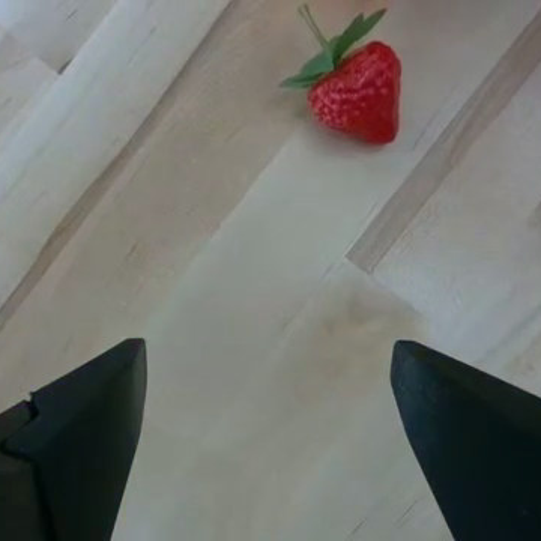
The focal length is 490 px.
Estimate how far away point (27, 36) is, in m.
0.194
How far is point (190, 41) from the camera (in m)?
0.189
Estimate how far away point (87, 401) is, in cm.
7.4
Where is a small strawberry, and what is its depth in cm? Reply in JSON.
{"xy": [350, 81], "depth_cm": 15.8}
